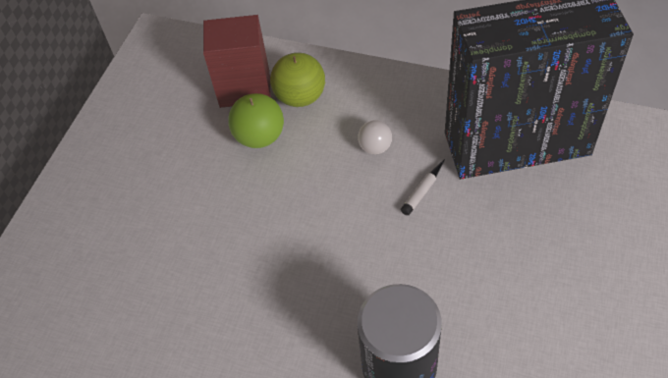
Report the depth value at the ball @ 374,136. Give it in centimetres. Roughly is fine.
88 cm

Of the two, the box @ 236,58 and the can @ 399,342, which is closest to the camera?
The can

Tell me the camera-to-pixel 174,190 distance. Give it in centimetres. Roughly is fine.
91 cm

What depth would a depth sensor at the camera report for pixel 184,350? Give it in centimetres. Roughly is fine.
79 cm

